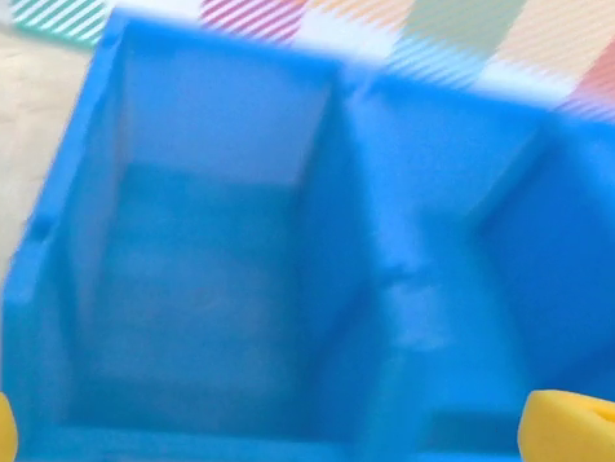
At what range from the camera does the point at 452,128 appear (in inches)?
14.23

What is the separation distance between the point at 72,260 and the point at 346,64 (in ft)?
0.662

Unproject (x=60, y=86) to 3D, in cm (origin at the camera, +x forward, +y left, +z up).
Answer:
(39.9, 20.4, 11.9)

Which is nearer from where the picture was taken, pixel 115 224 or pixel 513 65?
pixel 115 224

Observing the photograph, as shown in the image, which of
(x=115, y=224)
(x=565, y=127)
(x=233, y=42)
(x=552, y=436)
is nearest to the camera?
(x=552, y=436)

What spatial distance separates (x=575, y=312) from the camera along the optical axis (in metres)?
0.313

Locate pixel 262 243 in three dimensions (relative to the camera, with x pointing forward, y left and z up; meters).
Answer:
(0.348, 0.031, -0.009)

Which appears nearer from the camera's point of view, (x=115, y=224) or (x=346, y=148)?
(x=346, y=148)

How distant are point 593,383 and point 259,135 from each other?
25.0 centimetres

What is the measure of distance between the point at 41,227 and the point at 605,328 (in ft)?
0.952

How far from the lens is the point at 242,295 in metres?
0.316

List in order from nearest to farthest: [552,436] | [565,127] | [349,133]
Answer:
[552,436]
[349,133]
[565,127]

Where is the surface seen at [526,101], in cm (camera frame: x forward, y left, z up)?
(35.8, -14.9, 8.8)

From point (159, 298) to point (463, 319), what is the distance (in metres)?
0.207

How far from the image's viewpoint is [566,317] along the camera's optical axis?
0.319m

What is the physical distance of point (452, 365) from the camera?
13.13 inches

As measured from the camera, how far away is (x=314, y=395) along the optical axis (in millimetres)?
270

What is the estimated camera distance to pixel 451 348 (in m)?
0.342

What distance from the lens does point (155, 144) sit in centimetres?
34.8

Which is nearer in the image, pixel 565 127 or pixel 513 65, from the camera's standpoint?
pixel 565 127

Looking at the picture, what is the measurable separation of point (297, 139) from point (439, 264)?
0.142 meters

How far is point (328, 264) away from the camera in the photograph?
0.282 meters

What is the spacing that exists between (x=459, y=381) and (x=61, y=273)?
0.246 m
